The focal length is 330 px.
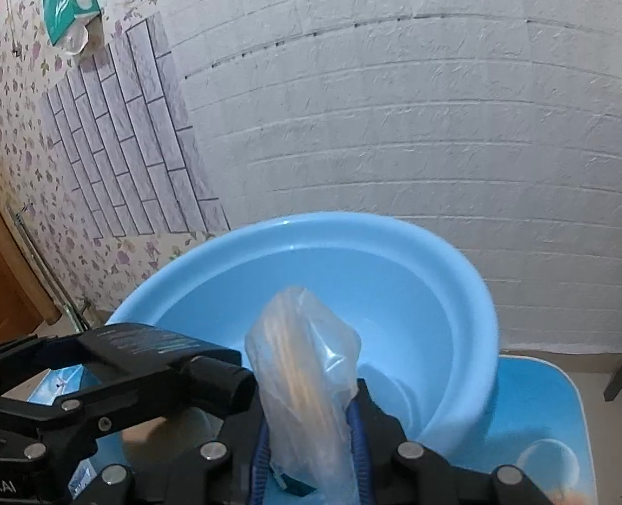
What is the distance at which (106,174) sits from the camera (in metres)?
0.862

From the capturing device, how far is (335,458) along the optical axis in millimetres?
94

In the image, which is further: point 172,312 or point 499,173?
point 499,173

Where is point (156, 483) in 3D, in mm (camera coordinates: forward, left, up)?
(59, 38, -54)

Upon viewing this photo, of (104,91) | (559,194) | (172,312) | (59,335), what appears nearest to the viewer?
(172,312)

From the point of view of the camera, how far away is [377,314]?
0.256m

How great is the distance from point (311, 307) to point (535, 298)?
2.390 ft

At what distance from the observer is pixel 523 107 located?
45.3 cm

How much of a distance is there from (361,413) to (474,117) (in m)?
0.571

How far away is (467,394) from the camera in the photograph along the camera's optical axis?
0.364 feet

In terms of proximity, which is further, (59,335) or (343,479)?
(59,335)

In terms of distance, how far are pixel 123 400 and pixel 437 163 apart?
23.90 inches

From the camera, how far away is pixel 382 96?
0.541 m

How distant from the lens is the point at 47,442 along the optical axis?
59 mm

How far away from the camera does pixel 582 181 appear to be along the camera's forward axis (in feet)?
1.530

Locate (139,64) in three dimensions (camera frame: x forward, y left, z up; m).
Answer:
(0.628, 0.404, 0.471)

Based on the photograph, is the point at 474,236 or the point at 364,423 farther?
the point at 474,236

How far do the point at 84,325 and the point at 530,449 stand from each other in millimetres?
1538

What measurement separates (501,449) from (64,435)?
0.231 m

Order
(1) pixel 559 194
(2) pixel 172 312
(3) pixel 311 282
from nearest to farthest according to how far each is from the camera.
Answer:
(2) pixel 172 312 < (3) pixel 311 282 < (1) pixel 559 194

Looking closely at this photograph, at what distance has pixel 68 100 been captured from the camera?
29.09 inches

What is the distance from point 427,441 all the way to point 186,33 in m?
0.776

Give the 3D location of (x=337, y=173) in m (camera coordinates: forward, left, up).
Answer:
(0.657, -0.052, 0.160)
